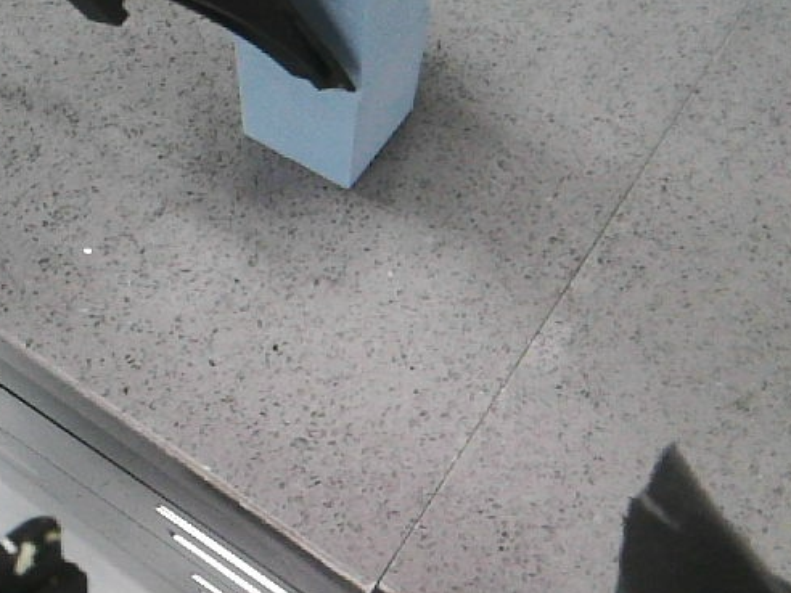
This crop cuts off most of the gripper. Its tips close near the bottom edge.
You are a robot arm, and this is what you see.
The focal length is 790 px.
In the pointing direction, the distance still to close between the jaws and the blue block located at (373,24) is 20.7 centimeters.
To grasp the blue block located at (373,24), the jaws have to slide right.
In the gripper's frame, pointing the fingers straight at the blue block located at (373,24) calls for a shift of 1.1 centimeters right and 8.0 centimeters up.
